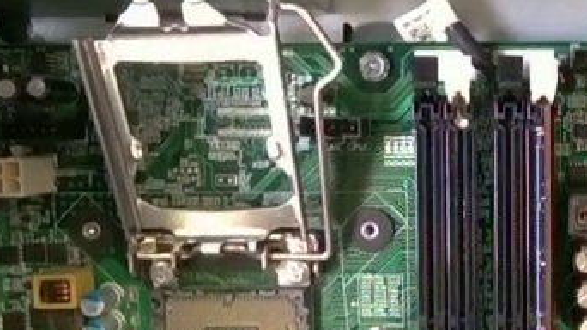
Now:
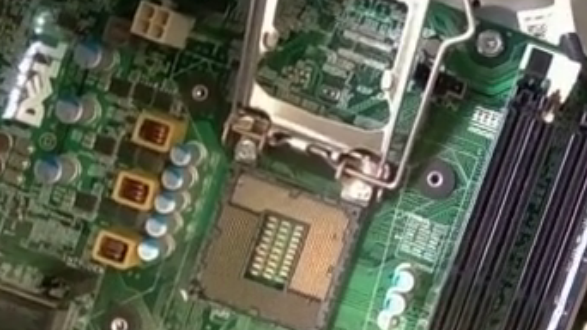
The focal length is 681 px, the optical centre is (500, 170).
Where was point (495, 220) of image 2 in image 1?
[446, 251]
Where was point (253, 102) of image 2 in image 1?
[146, 221]
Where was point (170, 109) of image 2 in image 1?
[68, 258]
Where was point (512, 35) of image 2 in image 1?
[393, 49]
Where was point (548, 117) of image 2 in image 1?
[462, 123]
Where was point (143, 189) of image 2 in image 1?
out of view
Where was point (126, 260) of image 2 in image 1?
out of view
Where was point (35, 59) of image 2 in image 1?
out of view
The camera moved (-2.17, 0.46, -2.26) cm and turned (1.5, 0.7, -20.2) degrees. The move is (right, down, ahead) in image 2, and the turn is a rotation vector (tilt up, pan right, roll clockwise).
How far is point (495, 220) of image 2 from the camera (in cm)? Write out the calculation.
Same point in image 1: (446, 251)
Lens distortion: small
Without the rotation = (446, 251) rotated by (-1.5, -0.7, 20.2) degrees = (410, 244)
Disparity in x = 410 - 495 = -85 px
Pixels from centre = 410 - 500 = -90 px
Depth = (focal length × move right - pixels from centre × move ahead) / disparity = (681 × (-2.17) - (-90) × (-2.26)) / (-85) = (-1477.77 - 203.4) / (-85) = -1681.17 / (-85) = 19.8 cm
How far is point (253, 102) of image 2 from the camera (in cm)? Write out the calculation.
Same point in image 1: (146, 221)
Lens distortion: small
Without the rotation = (146, 221) rotated by (-1.5, -0.7, 20.2) degrees = (137, 111)
Disparity in x = 137 - 253 = -116 px
Pixels from centre = 137 - 500 = -363 px
Depth = (focal length × move right - pixels from centre × move ahead) / disparity = (681 × (-2.17) - (-363) × (-2.26)) / (-116) = (-1477.77 - 820.38) / (-116) = -2298.15 / (-116) = 19.8 cm
